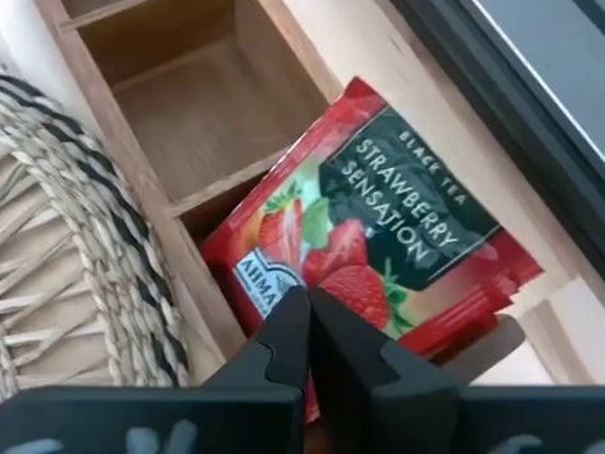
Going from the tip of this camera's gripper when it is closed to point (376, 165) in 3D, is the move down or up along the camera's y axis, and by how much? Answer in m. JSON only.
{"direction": "up", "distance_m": 0.036}

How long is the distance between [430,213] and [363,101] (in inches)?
1.42

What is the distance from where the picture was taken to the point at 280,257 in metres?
0.120

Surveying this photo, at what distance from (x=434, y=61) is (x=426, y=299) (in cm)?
15.0

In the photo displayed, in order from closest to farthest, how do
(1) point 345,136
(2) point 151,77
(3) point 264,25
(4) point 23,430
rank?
(4) point 23,430
(1) point 345,136
(3) point 264,25
(2) point 151,77

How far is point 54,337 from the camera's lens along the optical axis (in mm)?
144

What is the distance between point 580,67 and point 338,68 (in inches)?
5.00

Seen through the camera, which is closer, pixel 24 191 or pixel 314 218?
pixel 314 218

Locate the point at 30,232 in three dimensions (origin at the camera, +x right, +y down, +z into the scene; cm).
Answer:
(-10.8, 0.2, 15.4)

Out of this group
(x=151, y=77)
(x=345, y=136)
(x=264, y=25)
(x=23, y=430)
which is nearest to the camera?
(x=23, y=430)

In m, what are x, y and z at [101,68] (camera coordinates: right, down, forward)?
(-0.078, -0.061, 0.153)

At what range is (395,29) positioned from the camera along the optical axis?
21.5cm

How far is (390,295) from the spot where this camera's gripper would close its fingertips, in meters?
0.022

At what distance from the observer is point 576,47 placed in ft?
0.750

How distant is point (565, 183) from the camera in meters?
0.190

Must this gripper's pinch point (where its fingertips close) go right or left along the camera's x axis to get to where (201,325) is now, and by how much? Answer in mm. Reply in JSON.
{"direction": "left", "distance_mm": 40}

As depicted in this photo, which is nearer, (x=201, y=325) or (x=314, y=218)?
(x=314, y=218)

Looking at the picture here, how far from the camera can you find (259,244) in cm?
12.3

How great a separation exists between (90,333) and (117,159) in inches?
2.70

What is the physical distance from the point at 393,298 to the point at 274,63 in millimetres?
102

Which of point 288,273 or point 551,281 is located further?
point 551,281

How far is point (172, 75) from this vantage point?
17.6 cm

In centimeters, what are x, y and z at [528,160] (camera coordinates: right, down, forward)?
(10.4, -3.1, 19.9)

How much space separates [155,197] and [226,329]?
0.149 feet

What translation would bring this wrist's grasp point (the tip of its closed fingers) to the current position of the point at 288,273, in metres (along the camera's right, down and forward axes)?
(-0.006, -0.006, 0.009)

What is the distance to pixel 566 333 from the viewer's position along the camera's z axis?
18.4 centimetres

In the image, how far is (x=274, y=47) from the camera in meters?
0.153
